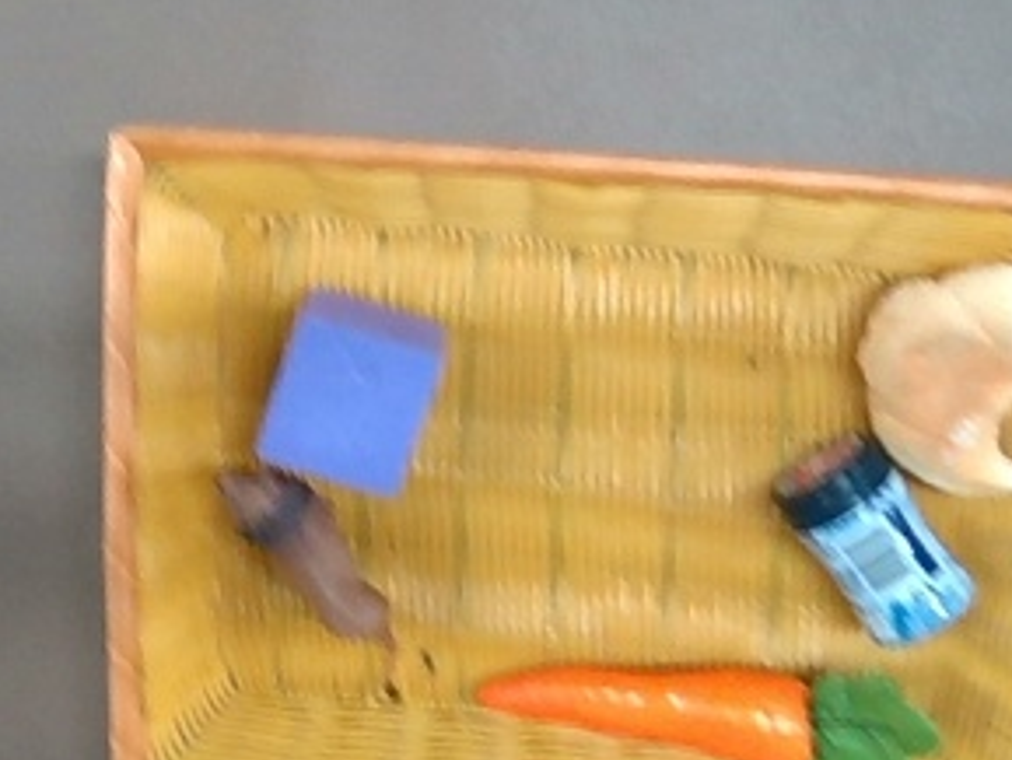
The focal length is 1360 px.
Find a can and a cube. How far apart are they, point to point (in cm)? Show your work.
Can: at (845, 499), depth ≈ 54.1 cm
Cube: at (362, 365), depth ≈ 52.8 cm
Offset in the image plane ≈ 19.9 cm
Depth offset = 54.1 - 52.8 = 1.3 cm
Straight-line distance = √(offset in the image plane² + depth offset²) = √(19.9² + 1.3²) = 19.9 cm
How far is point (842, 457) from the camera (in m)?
0.55
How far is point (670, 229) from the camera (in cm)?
55.0
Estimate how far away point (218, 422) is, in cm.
59.0
